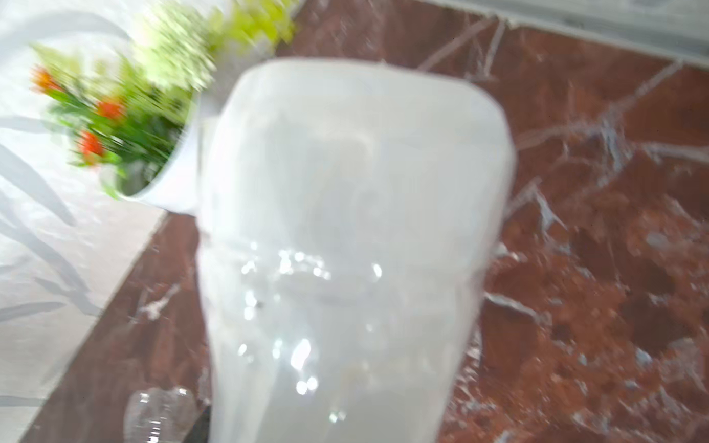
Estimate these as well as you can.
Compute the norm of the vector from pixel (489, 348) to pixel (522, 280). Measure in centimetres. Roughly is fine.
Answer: I'd say 4 cm.
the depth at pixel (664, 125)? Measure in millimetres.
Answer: Its depth is about 223 mm.
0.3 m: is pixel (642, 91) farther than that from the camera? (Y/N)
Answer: N
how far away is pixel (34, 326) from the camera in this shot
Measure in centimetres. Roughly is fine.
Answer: Estimated at 44 cm.
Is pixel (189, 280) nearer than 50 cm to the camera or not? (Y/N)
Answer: Y
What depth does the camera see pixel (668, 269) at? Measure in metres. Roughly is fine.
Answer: Roughly 0.20 m.
